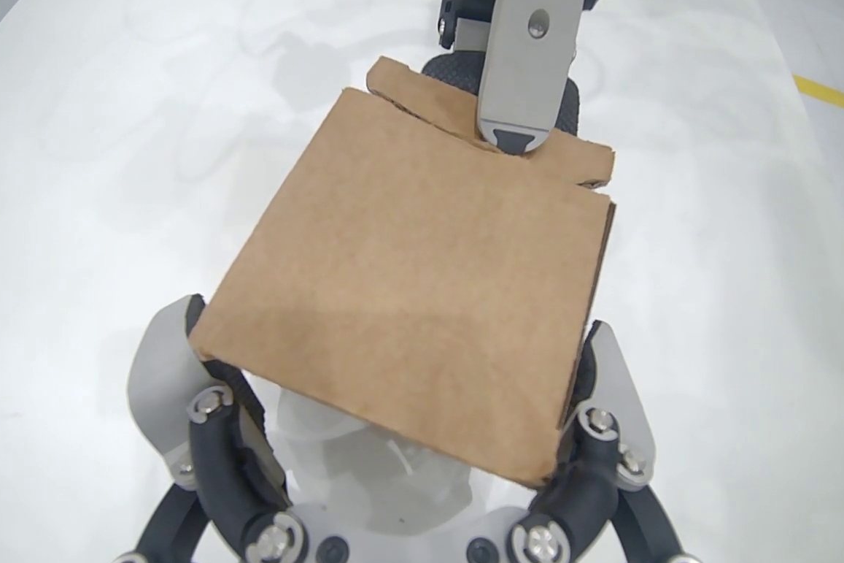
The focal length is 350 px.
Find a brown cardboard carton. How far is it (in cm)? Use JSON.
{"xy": [414, 282], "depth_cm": 9.0}
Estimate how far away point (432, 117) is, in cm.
10.7
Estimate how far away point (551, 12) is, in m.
0.077
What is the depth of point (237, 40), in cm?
20.4
